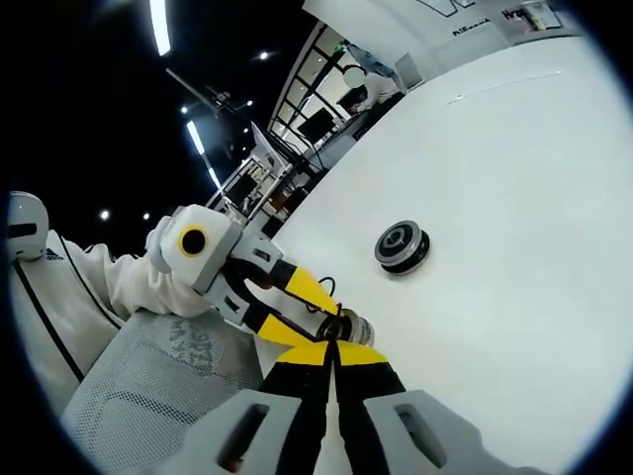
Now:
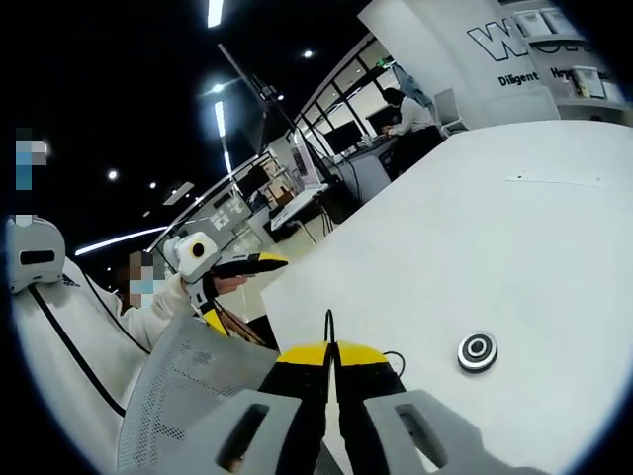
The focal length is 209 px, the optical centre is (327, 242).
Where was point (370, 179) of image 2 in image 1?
hidden
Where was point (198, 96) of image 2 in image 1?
[172, 120]
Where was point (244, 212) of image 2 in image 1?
[243, 222]
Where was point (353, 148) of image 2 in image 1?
[329, 134]
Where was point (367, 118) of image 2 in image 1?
[338, 103]
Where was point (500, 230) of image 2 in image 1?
[436, 139]
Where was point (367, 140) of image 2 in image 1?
[340, 122]
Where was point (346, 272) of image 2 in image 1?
[304, 229]
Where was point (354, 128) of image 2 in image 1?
[325, 114]
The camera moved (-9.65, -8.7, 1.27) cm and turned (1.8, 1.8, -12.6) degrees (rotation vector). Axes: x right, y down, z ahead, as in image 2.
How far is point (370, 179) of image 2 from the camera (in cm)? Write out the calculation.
In image 1: hidden, so can't triangulate
Depth ≈ 224.6 cm
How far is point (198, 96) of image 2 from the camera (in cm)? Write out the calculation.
In image 1: (172, 120)
Lens distortion: too large to triangulate
Depth ≈ 195.7 cm
